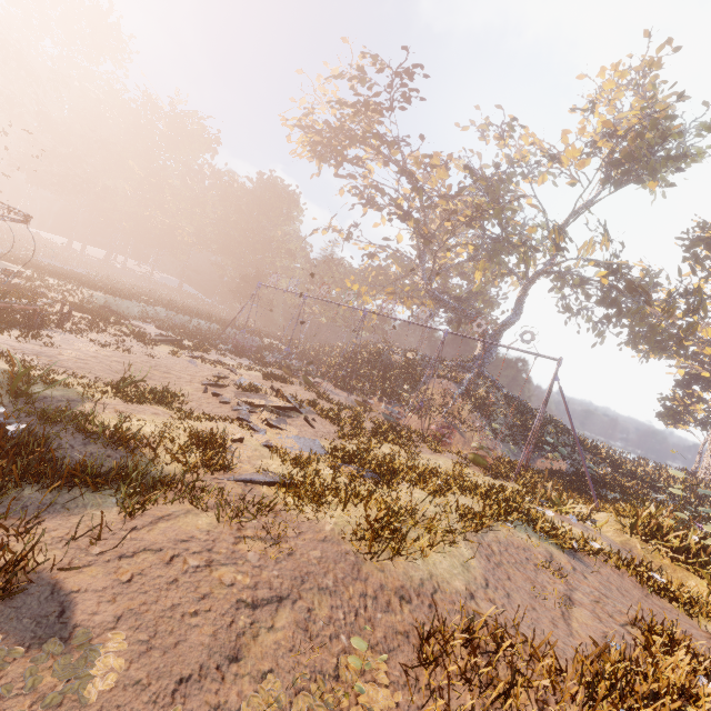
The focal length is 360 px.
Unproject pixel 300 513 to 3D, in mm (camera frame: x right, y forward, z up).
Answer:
(-1021, 6598, -2938)

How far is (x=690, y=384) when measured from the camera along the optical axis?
4162 cm

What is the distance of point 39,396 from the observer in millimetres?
7926

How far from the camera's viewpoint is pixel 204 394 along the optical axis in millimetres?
13445

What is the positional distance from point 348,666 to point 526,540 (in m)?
6.15

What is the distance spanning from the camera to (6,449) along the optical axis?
5.05 metres

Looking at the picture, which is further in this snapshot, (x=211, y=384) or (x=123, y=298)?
(x=123, y=298)

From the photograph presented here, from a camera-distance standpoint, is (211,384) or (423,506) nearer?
(423,506)

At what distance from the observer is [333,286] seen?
223 ft

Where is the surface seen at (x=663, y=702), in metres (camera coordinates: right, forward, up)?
(3.89, 4.48, -4.38)

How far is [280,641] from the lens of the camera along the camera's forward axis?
4035mm

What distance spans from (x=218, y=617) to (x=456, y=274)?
2300 inches

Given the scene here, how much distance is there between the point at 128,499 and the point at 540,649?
639cm

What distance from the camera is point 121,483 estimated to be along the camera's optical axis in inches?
210

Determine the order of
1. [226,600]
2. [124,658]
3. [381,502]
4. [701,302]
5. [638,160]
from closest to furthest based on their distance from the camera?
[124,658]
[226,600]
[381,502]
[701,302]
[638,160]

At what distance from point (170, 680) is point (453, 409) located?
24774 mm

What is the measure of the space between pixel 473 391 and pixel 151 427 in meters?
25.5

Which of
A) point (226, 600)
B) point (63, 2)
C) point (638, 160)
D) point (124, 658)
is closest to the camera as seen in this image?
point (124, 658)

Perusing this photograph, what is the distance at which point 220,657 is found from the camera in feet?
11.7

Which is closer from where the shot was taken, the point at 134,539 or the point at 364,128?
the point at 134,539

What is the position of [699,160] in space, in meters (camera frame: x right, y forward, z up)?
(30.45, 31.48, 17.27)

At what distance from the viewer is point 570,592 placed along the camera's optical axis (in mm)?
7168

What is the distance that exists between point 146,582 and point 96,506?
1.68m
